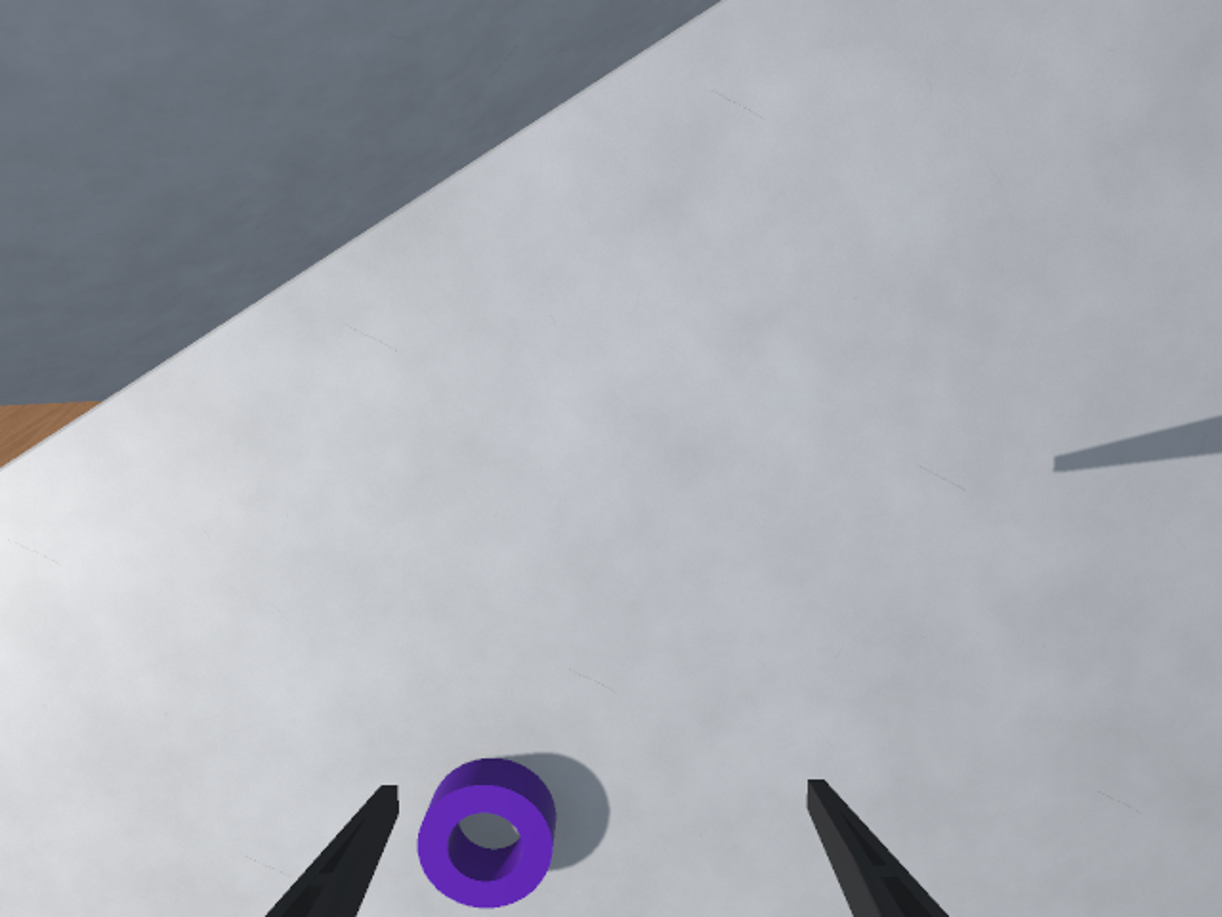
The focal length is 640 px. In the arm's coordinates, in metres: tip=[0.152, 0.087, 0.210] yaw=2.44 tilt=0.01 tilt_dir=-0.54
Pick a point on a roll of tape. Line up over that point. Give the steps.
Roll of tape: at (480, 864)
Where the gripper would land: (606, 556)
Offset right in the picture ≈ -0.057 m
Offset up in the picture ≈ -0.137 m
Picture right, in the arm's axes = (cos(yaw), sin(yaw)) = (cos(2.44), sin(2.44)) = (-0.764, 0.645)
Picture up, in the arm's axes = (-sin(yaw), cos(yaw)) = (-0.645, -0.764)
Move = offset right × picture right + offset up × picture up = -0.057 × (-0.764, 0.645) + (-0.137) × (-0.645, -0.764) = (0.132, 0.068) m
New position = tip + move = (0.152, 0.087) + (0.132, 0.068) = (0.284, 0.155) m
Distance to move = √(0.132² + 0.068²) = 0.148 m
Lined up before moving (within 0.02 m)? 0.148 ≥ 0.02, so no
